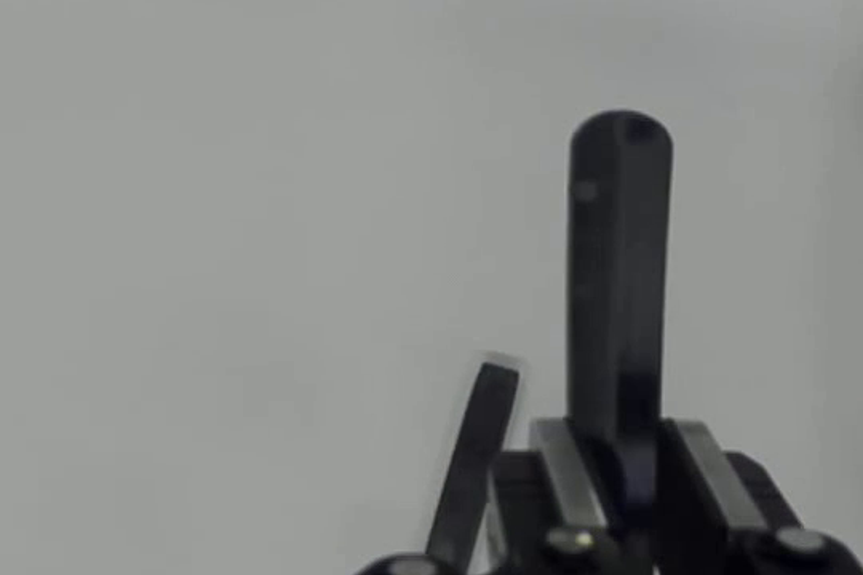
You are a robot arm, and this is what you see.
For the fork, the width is 15mm.
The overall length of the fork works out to 51mm.
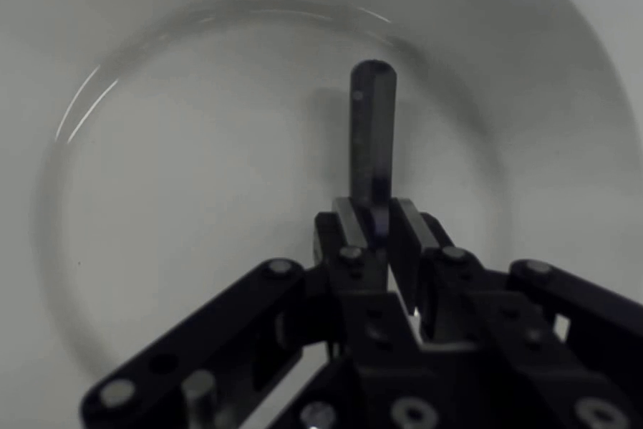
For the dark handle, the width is 14mm.
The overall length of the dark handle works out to 53mm.
